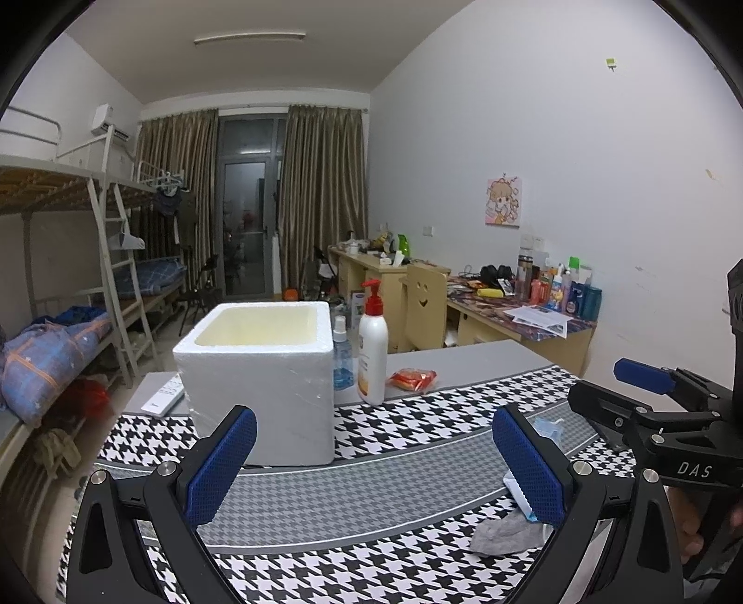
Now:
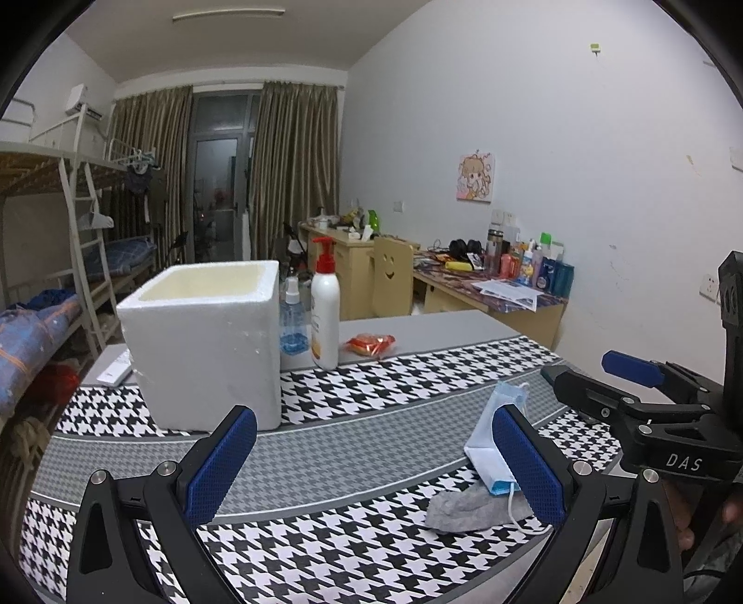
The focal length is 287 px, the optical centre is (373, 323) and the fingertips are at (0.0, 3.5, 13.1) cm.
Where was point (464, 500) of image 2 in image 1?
[505, 526]
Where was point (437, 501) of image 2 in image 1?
[481, 528]
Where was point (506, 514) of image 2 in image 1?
[541, 537]
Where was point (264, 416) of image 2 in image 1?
[321, 452]
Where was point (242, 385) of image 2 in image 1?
[301, 425]
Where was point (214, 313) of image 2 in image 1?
[277, 362]
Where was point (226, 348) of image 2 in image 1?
[288, 393]
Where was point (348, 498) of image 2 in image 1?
[400, 527]
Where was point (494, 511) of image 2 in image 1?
[530, 535]
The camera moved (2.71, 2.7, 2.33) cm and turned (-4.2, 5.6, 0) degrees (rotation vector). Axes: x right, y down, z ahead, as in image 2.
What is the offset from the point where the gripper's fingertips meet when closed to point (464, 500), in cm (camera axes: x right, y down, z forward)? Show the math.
Same point in image 1: (505, 526)
Lens distortion: too large to triangulate
Depth ≈ 20.4 cm
Right of the camera ≈ 7.8 cm
Down from the camera ≈ 15.2 cm
Offset = (right, down, depth) − fingertips = (7.8, 15.2, 20.4) − (0.0, 3.5, 13.1) = (7.8, 11.7, 7.3) cm
Between the fingers? no
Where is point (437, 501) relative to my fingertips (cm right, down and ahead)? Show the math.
Same point in image 1: (481, 528)
Lens distortion: too large to triangulate
Depth ≈ 20.4 cm
Right of the camera ≈ 5.3 cm
Down from the camera ≈ 15.0 cm
Offset = (right, down, depth) − fingertips = (5.3, 15.0, 20.4) − (0.0, 3.5, 13.1) = (5.3, 11.5, 7.3) cm
Between the fingers? no
